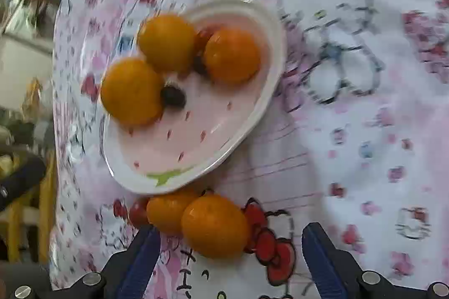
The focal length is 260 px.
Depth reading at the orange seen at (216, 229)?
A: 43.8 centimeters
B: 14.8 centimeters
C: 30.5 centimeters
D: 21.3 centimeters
B
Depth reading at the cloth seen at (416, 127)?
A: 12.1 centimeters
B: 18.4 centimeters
A
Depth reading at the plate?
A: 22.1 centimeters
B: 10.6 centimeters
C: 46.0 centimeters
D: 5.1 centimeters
A
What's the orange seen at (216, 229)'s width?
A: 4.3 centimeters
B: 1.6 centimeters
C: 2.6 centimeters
A
